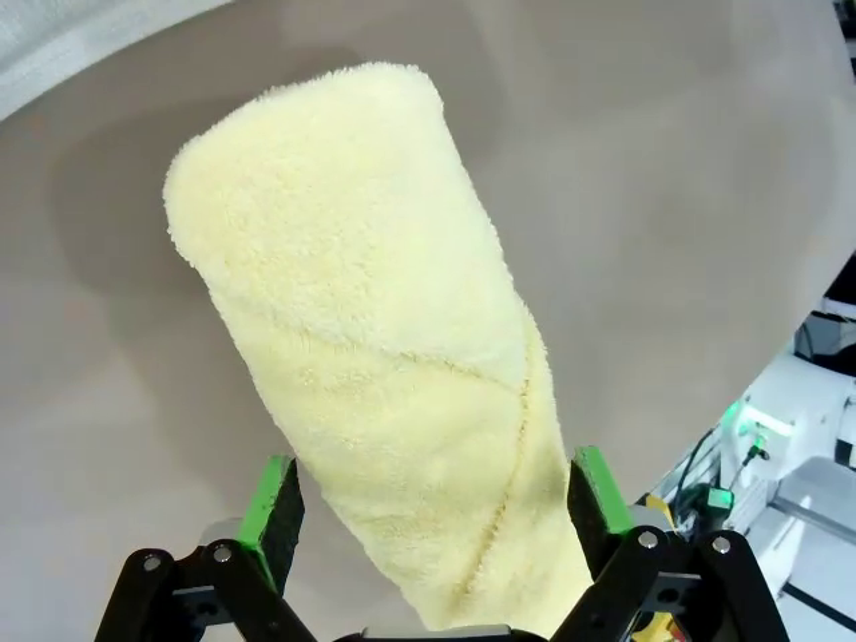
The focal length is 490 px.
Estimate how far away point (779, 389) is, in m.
0.515
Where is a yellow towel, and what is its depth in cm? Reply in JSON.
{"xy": [389, 363], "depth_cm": 11.6}
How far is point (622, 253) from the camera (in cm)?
22.8
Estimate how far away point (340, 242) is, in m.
0.106
